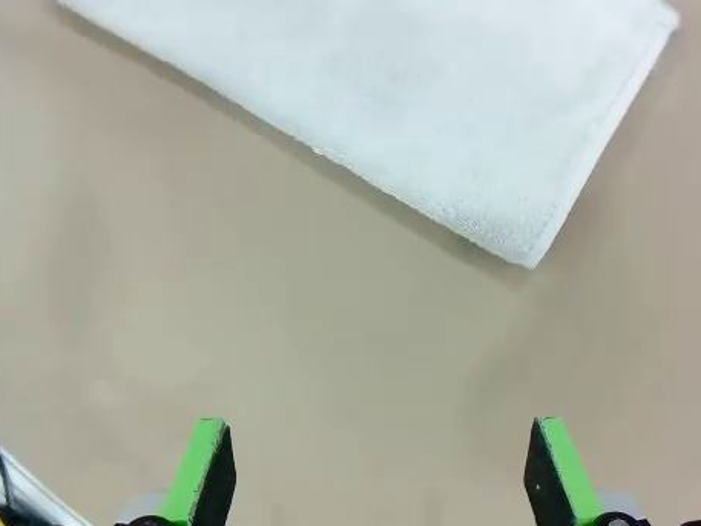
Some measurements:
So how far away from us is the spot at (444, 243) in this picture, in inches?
11.4 in

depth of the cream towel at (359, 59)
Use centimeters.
28.6 cm

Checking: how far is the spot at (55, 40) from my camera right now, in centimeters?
31.7 cm

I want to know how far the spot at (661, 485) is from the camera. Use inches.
11.1 in

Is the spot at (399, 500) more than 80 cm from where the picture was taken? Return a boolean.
false

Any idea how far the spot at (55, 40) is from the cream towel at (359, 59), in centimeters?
20.9 cm

